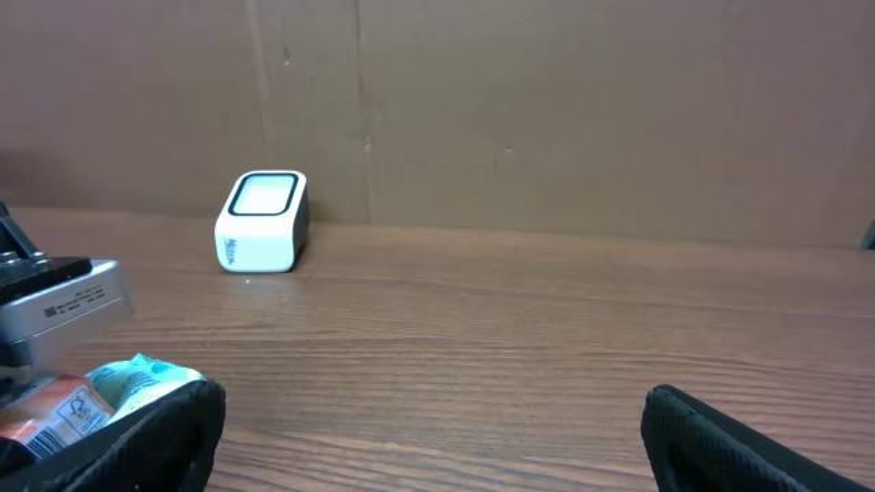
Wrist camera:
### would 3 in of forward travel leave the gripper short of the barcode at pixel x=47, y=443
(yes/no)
no

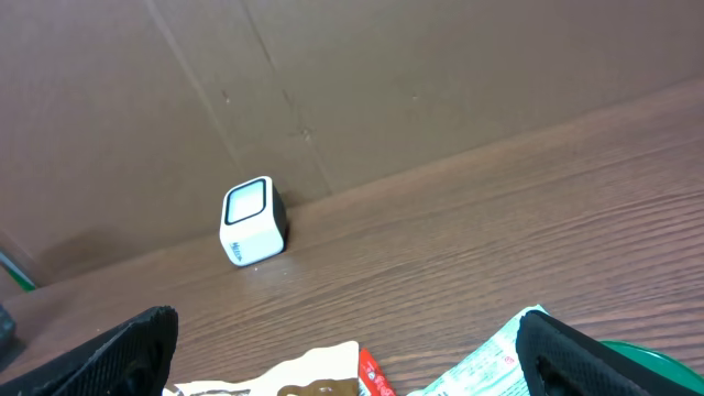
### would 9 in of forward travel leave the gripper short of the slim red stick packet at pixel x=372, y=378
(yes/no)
no

